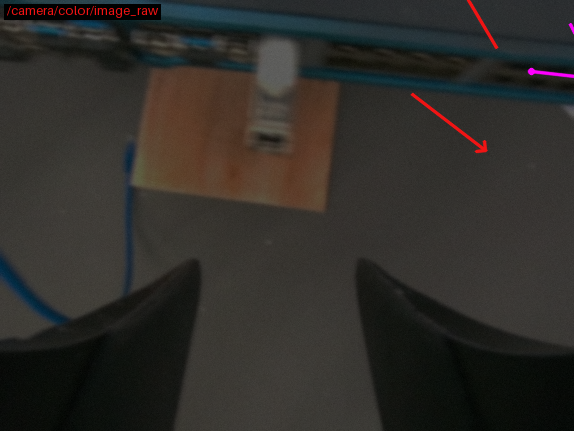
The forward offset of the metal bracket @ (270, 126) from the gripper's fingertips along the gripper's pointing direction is 25 mm.
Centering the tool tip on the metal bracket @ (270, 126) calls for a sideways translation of 2 mm to the left.
